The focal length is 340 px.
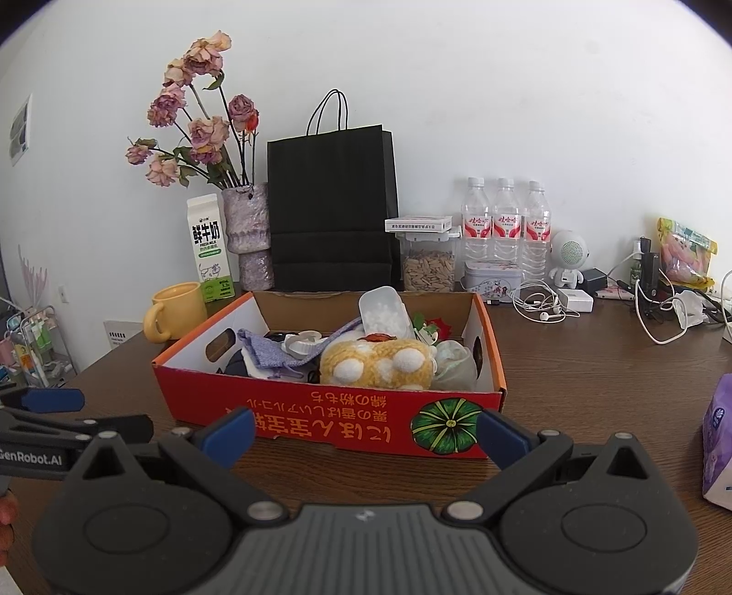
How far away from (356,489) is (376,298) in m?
0.195

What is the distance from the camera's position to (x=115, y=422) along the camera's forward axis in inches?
5.56

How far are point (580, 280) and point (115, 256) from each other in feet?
4.643

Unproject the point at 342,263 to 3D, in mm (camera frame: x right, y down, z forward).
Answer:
(-48, -132, 661)

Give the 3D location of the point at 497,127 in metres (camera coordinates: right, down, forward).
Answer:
(0.267, -0.417, 0.572)

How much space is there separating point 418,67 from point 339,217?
1.256 ft

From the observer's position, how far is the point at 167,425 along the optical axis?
0.319 m

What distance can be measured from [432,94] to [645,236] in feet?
1.880

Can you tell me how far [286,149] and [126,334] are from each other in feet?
3.310

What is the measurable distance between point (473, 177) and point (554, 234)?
0.211 metres

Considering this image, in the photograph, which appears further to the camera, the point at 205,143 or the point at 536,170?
the point at 536,170

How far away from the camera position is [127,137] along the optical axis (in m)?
0.764

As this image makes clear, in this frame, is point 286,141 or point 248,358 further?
point 286,141

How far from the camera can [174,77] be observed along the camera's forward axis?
1.478 feet

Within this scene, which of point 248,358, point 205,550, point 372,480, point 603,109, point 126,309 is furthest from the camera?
point 126,309

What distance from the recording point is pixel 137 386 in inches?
15.48

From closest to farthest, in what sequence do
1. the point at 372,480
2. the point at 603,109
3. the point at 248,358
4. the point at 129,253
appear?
the point at 372,480 → the point at 248,358 → the point at 603,109 → the point at 129,253

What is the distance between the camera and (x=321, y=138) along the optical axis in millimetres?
579

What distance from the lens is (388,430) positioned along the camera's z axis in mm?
262

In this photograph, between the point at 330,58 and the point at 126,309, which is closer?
the point at 330,58

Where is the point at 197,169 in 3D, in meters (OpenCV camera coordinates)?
(-0.370, -0.351, 0.616)

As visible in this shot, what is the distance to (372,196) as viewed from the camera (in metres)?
0.592

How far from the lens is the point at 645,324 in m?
0.467
